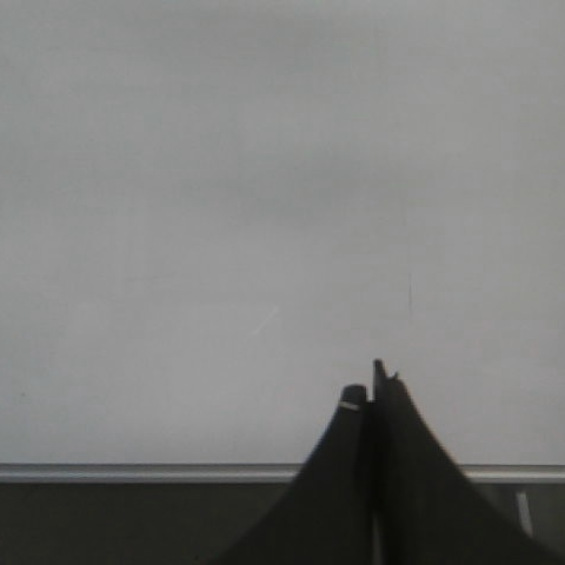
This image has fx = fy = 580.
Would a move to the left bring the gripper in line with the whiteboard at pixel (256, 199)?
Yes.
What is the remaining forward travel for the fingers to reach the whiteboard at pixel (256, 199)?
Roughly 24.4 centimetres.
